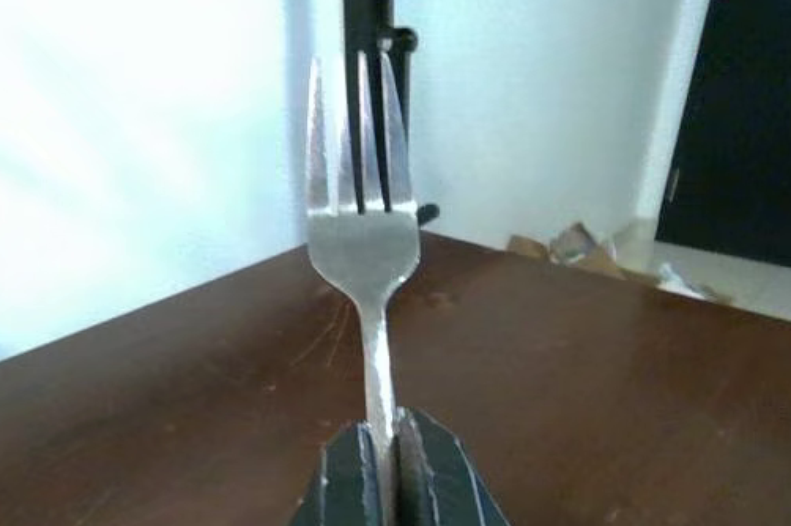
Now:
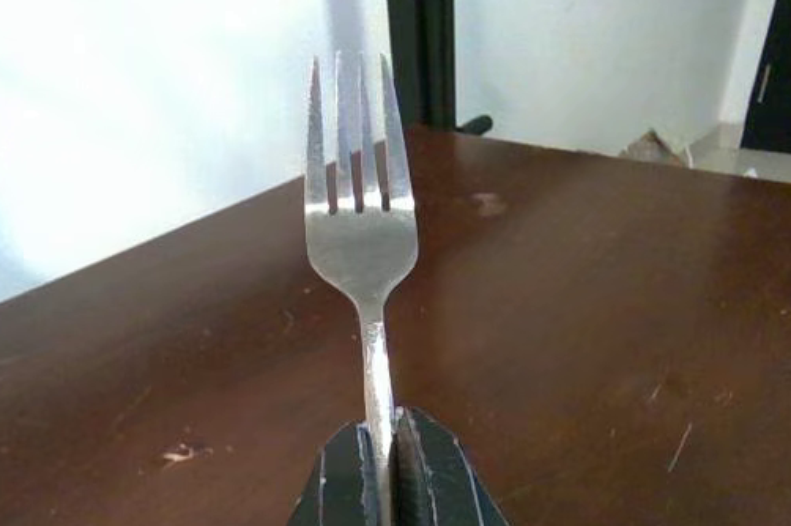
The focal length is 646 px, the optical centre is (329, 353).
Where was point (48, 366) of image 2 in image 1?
out of view
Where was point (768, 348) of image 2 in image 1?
[712, 468]
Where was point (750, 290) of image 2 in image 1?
[692, 407]
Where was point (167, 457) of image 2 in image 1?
out of view
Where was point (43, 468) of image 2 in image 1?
out of view
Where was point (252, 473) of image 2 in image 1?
out of view
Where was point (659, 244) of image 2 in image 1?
[606, 355]
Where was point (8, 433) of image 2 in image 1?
out of view
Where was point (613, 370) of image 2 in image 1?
[574, 487]
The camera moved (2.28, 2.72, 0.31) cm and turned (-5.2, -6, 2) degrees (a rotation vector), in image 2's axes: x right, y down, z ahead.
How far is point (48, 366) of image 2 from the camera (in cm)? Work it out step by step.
In image 1: out of view, so can't triangulate
Estimated depth: about 42.4 cm
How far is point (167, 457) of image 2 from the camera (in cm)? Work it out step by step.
In image 1: out of view, so can't triangulate
Estimated depth: about 32.9 cm
